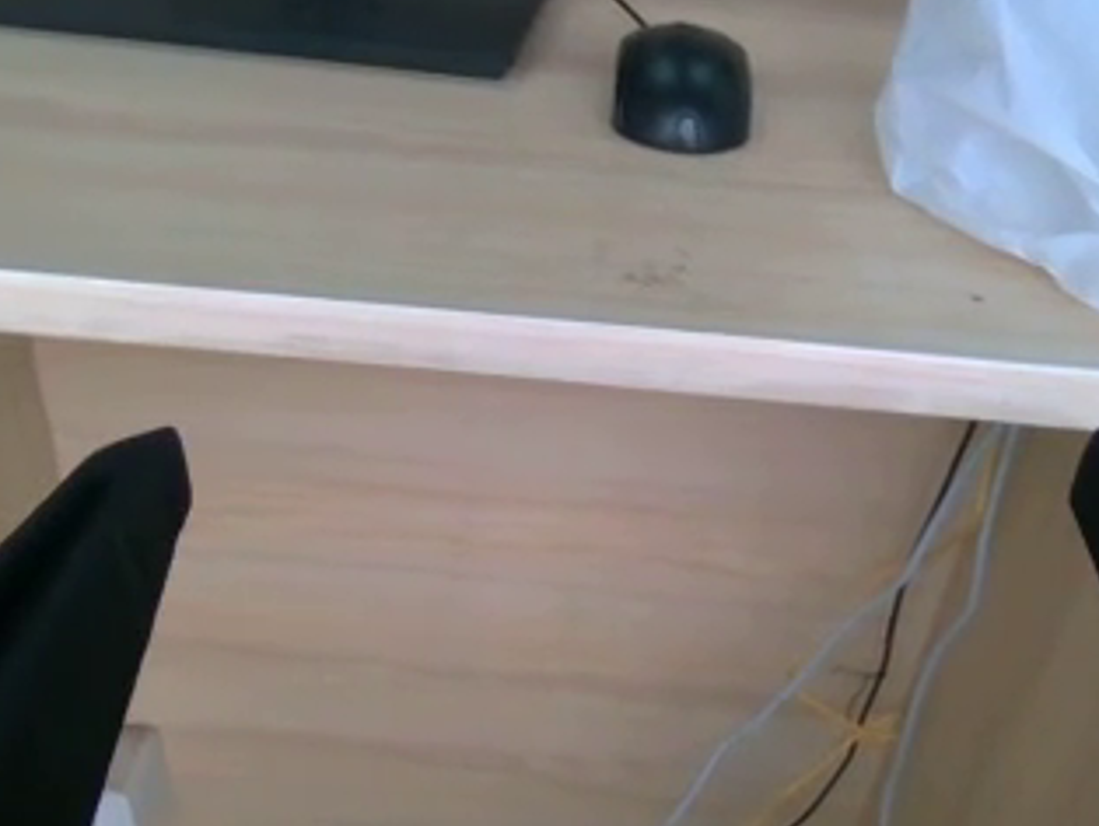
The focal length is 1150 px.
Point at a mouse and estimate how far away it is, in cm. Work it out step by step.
Location: (684, 68)
Opposite edges: (617, 89), (750, 89)
Size in the image = 750 - 617 = 133 px
Real size ≈ 4.7 cm
Distance = focal length · real size / size in the image = 1150 · 4.7 / 133 = 40.6 cm
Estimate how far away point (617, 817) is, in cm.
107.7
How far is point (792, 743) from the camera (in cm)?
99.7
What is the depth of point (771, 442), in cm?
82.3
